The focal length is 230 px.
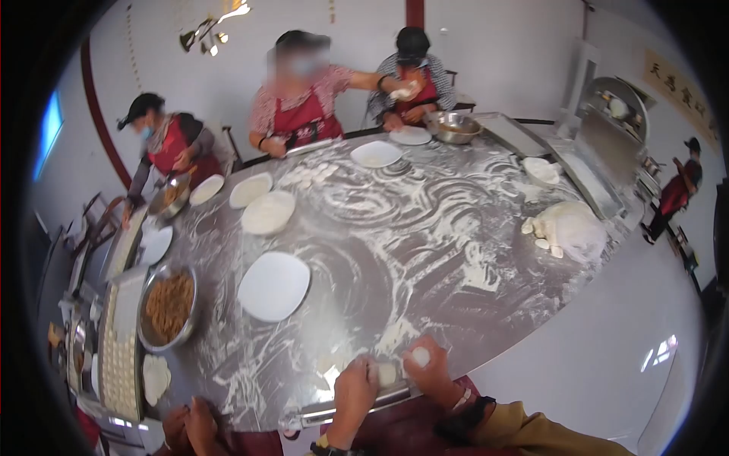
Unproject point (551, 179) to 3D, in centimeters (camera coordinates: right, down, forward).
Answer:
(65.5, -21.7, 68.1)

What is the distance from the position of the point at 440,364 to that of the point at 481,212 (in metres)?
0.485

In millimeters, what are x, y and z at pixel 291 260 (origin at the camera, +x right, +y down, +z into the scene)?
(-223, 61, 566)

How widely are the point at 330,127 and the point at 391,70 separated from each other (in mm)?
433

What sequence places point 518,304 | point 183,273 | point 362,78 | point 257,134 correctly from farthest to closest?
point 257,134, point 362,78, point 183,273, point 518,304

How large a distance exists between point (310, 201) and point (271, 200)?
0.423ft

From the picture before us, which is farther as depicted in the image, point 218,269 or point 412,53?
point 412,53

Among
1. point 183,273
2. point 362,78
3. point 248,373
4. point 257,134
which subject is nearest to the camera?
point 248,373

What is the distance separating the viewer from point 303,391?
37.0 cm

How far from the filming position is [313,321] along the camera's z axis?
0.470 metres

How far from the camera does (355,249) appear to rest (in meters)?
0.586

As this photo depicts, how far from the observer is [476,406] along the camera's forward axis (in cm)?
27.5

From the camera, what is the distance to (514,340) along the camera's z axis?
0.411 m

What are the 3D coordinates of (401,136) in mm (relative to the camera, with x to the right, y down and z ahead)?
(99, -430, 929)

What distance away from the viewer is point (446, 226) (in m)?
0.623

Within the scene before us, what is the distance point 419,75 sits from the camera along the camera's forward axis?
0.930 m

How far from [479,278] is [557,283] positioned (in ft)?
0.788

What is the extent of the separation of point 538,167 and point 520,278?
1.584ft

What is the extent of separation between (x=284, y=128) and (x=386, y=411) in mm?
1121

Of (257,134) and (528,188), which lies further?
(257,134)

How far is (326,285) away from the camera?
52.6cm

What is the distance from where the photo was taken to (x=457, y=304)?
1.580 feet
